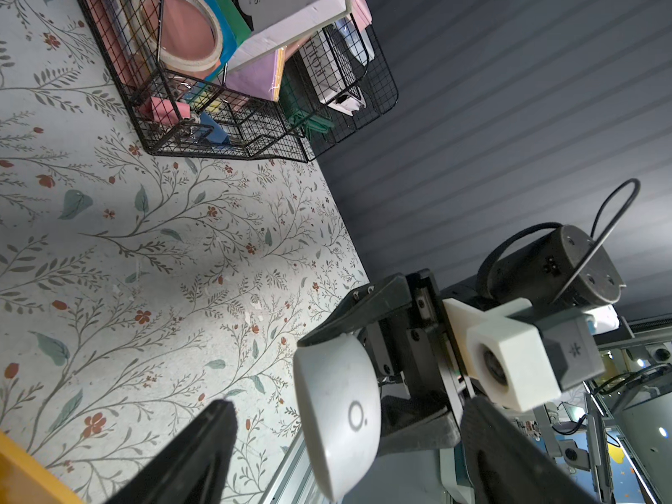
[request] distance from camera to point (37,116)?
A) 26.5 centimeters B) 48.6 centimeters
[reply] A) 26.5 centimeters
[request] How far into the scene is the mouse at (337,414), counting from the camera?
A) 3.7 centimeters B) 6.6 centimeters C) 2.1 centimeters D) 11.6 centimeters
[reply] D) 11.6 centimeters
[request] How far is it from point (491,276) over to the mouse at (337,414)?
A) 17.0 centimeters B) 52.0 centimeters C) 29.7 centimeters D) 9.7 centimeters
[reply] A) 17.0 centimeters
